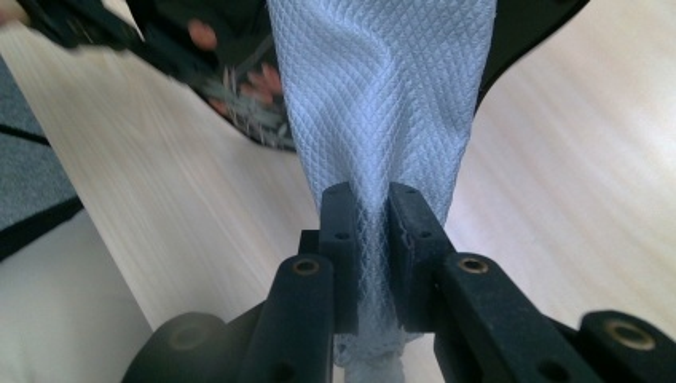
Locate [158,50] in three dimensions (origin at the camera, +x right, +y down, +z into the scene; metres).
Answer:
(-0.100, -0.079, 0.193)

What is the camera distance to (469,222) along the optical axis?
10.93 inches

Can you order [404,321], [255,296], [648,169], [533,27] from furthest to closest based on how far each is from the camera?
[648,169]
[255,296]
[533,27]
[404,321]

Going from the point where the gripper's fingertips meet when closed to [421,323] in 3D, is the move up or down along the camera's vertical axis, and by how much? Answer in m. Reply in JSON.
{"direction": "down", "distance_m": 0.024}

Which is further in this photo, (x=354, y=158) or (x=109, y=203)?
(x=109, y=203)

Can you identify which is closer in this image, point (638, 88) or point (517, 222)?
point (517, 222)

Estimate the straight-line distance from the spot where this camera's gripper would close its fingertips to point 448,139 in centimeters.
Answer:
3.8

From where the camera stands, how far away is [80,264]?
0.347 meters

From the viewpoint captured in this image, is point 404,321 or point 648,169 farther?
point 648,169

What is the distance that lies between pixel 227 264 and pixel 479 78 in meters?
0.228

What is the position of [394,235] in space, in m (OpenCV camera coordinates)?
(0.015, 0.012, 0.090)

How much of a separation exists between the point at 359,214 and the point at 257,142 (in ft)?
0.684

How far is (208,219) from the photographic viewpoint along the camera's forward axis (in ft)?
0.912

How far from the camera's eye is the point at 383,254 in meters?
0.098

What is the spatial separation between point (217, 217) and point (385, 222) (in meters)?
0.211

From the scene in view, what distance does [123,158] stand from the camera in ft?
0.945

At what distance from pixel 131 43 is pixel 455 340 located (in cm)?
20.8

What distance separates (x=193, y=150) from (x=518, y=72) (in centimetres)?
29.2

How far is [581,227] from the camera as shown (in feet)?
0.912

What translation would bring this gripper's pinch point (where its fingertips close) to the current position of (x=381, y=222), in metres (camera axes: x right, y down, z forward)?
(0.004, 0.002, -0.014)

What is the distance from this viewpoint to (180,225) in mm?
277

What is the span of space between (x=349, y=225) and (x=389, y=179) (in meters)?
0.029

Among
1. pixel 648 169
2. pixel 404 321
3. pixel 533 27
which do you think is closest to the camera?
pixel 404 321

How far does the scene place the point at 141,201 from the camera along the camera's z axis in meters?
0.280

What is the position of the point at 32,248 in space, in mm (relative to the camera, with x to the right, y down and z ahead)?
(-325, 61, 367)

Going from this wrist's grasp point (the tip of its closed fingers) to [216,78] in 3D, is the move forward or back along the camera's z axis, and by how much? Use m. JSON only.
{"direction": "forward", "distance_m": 0.106}

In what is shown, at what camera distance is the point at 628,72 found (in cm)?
30.8
